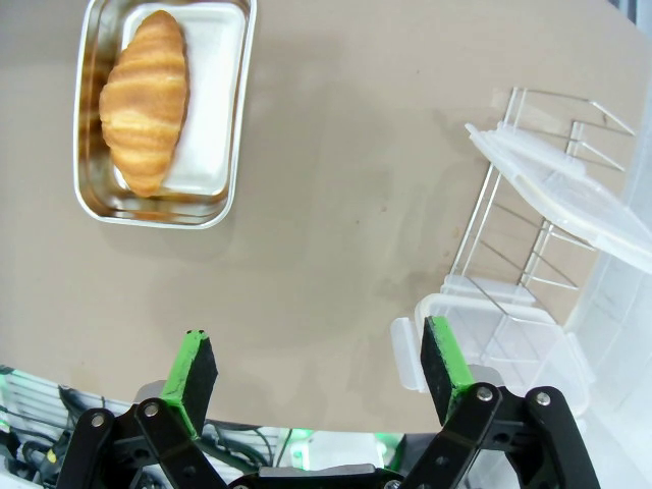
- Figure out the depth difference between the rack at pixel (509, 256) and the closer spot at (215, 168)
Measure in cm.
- 6.7 cm
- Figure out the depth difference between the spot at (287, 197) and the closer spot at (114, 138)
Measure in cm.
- 8.2 cm
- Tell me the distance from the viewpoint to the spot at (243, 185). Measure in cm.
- 29.9 cm
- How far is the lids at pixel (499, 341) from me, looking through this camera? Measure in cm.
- 32.0 cm
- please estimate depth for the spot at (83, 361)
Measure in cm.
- 34.7 cm
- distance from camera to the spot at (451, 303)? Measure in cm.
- 33.4 cm
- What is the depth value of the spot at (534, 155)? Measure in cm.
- 31.4 cm
